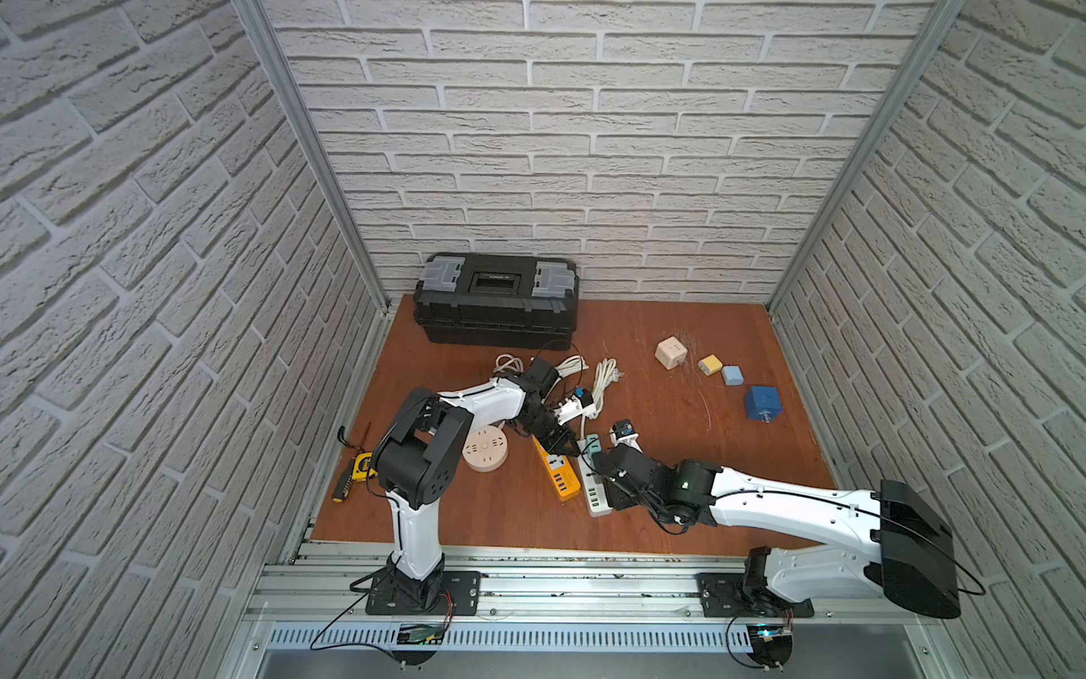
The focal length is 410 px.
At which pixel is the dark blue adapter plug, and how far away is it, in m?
(762, 404), 0.963 m
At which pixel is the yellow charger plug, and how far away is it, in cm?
(709, 365), 107.3 cm
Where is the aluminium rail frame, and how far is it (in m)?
(549, 610), 0.747 m
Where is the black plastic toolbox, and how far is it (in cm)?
(491, 301), 99.8 cm
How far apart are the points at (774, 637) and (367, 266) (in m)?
1.236
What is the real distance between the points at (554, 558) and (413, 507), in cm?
42.0
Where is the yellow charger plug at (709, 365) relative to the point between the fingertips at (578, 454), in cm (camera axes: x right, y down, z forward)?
35.1, -18.4, 17.9
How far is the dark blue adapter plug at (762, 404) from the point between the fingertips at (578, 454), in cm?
45.2
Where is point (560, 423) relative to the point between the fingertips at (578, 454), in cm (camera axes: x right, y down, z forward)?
-4.0, -7.9, -5.6
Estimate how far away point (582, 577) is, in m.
0.787
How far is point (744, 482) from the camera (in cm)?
53.6
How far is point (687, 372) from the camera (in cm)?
108.0
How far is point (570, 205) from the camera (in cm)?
102.3
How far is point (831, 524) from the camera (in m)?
0.457
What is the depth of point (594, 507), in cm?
83.1
